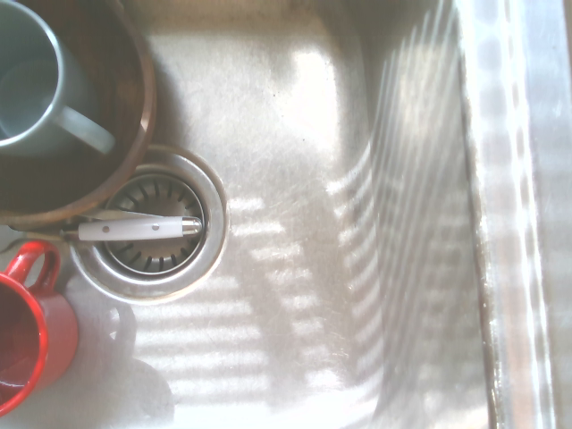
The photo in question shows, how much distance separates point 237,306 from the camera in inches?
16.26

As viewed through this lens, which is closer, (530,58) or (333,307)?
(530,58)

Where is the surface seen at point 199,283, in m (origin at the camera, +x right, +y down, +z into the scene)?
(-0.067, 0.056, 0.413)

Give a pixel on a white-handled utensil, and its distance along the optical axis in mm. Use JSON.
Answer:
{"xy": [135, 229], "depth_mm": 399}

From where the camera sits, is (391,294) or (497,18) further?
(391,294)

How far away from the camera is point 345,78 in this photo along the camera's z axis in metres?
0.420

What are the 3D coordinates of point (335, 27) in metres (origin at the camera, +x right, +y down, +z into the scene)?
(0.037, -0.142, 0.423)

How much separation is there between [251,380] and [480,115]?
0.914 feet

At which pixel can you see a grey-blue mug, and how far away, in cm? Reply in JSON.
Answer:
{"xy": [30, 79], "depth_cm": 39.4}

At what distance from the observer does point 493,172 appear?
20.7cm

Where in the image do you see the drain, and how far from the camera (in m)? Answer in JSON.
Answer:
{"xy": [164, 259], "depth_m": 0.417}

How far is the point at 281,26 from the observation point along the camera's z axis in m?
0.423

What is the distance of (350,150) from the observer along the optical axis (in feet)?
1.363

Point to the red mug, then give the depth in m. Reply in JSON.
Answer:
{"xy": [54, 325], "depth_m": 0.363}

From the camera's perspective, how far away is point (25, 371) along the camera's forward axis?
37.7cm

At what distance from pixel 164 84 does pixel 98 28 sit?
0.060 metres

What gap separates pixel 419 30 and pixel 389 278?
0.175 metres

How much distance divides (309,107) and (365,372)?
0.208m

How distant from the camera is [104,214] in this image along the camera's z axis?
401 mm

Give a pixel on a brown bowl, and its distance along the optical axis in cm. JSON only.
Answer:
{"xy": [135, 106], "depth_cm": 38.9}

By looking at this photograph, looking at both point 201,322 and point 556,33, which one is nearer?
point 556,33

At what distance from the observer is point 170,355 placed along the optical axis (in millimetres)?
410
